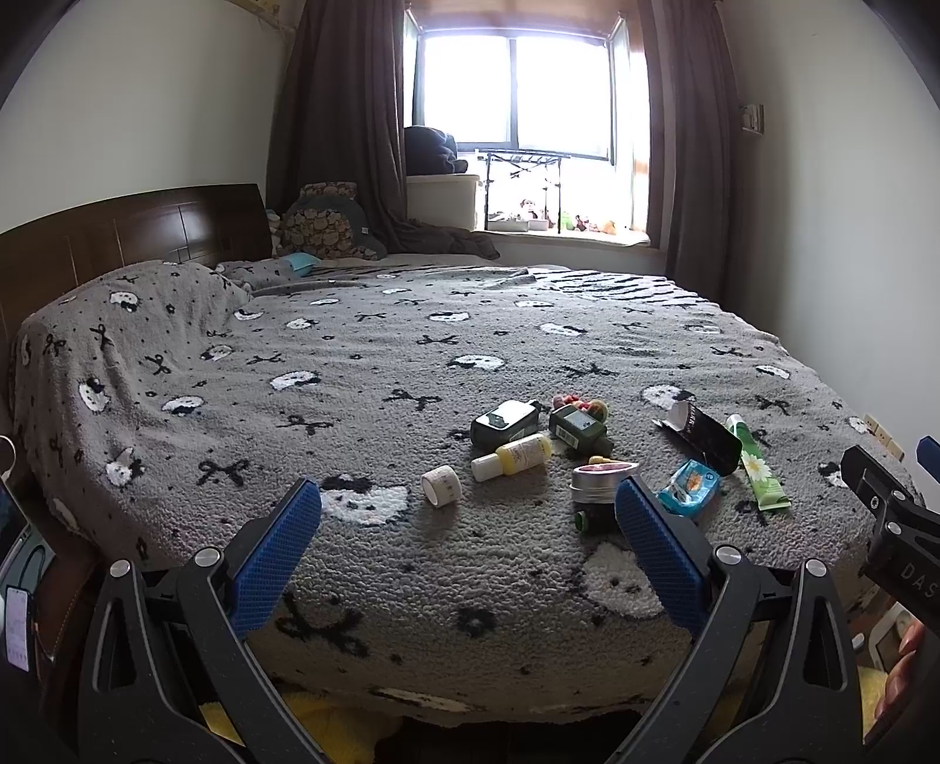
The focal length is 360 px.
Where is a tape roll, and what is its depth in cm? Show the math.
Location: (440, 485)
Edge pixels: (434, 468), (448, 504)
Size in pixels = sqrt((448 - 434)^2 + (504 - 468)^2) = 39 px
Physical size ≈ 3.5 cm
Distance = focal length * physical size / size in pixels = 360 * 3.5 / 39 = 32.3 cm
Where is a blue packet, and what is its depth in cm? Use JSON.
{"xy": [688, 495], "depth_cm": 29.6}
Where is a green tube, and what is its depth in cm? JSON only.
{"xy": [757, 471], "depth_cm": 31.2}
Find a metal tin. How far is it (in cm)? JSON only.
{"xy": [597, 483], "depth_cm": 28.9}
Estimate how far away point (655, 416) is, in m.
0.452
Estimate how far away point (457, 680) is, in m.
0.209
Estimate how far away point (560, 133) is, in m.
2.069
